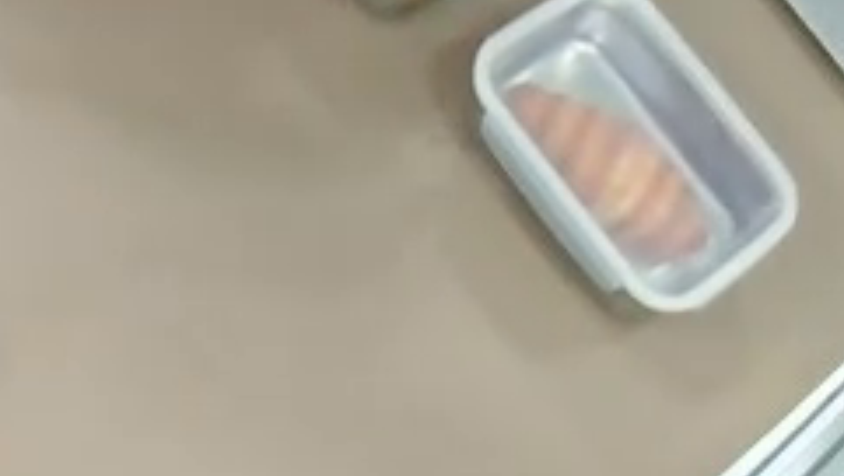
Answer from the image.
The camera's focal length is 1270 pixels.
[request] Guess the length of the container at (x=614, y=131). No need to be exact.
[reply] I'd guess 20 centimetres.
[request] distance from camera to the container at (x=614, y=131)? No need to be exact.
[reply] Around 74 centimetres.
